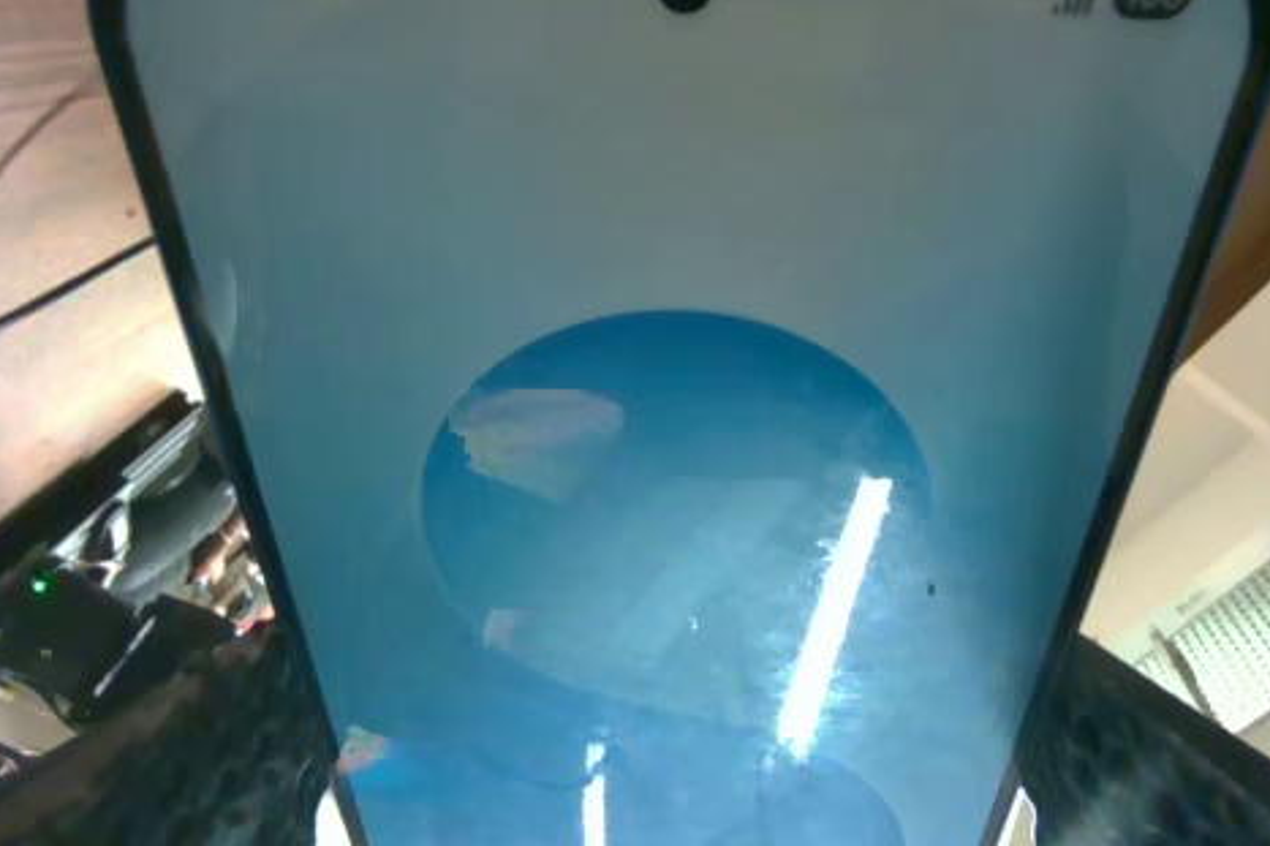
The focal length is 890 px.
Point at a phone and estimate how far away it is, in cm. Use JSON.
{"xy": [683, 194], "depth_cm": 7.1}
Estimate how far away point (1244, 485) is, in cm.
301.0
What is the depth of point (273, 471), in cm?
8.5
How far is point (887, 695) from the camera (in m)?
0.098
